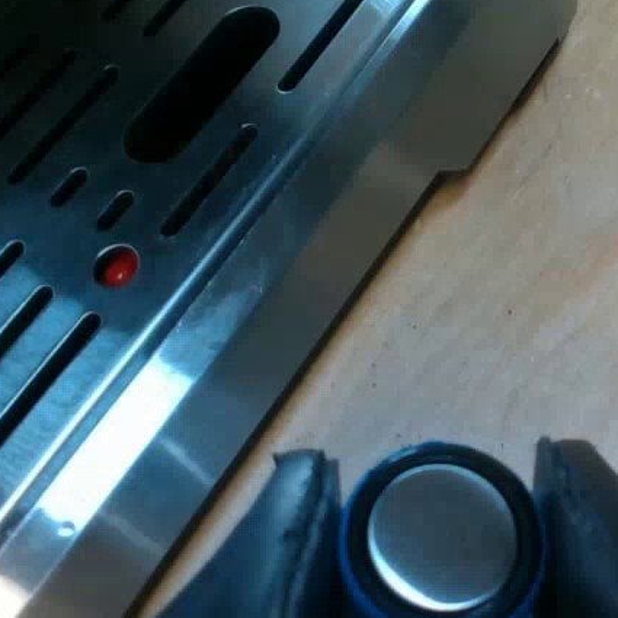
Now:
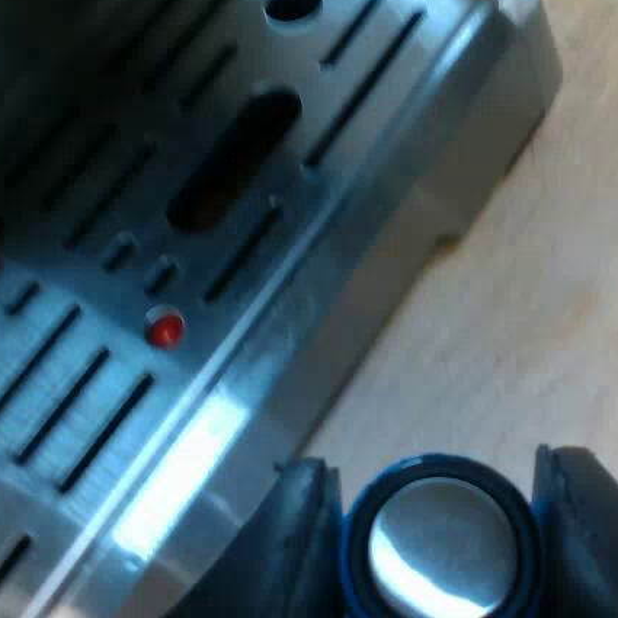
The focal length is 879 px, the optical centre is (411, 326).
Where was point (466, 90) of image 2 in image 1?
out of view
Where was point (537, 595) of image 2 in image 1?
on the gripper
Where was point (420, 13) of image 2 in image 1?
out of view
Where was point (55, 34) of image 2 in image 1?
out of view
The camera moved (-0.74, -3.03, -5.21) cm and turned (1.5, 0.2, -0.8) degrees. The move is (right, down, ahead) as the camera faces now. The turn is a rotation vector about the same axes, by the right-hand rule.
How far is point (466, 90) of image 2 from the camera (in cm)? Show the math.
Match in image 1: out of view, so can't triangulate
Estimated depth ≈ 27.0 cm
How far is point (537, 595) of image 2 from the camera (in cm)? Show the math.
Match in image 1: it moves with the camera, so can't triangulate
Estimated depth ≈ 10.4 cm
